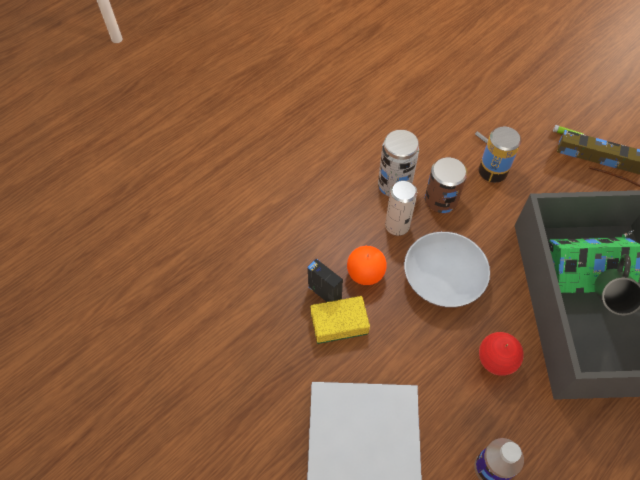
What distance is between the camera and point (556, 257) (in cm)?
120.6

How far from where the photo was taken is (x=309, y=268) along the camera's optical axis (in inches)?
46.74

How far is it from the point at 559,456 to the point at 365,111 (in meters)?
0.868

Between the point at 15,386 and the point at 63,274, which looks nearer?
the point at 15,386

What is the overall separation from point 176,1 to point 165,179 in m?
0.613

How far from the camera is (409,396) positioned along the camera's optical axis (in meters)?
1.127

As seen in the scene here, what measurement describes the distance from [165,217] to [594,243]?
0.888 m

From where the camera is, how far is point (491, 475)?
39.98 inches

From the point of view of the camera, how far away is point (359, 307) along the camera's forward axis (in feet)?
3.936

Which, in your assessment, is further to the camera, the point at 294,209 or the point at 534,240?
the point at 294,209

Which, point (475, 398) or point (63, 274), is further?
point (63, 274)

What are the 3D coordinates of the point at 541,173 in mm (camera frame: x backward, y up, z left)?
(-1410, 151, -504)

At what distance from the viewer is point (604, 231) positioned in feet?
4.352

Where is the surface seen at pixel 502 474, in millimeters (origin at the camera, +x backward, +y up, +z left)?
(-988, -374, -291)

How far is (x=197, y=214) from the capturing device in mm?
1359

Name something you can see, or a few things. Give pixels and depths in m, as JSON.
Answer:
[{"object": "bottle", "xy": [499, 460], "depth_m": 0.983}]

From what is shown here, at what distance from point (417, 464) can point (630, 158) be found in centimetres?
83.4

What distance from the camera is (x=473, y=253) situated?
4.175 ft
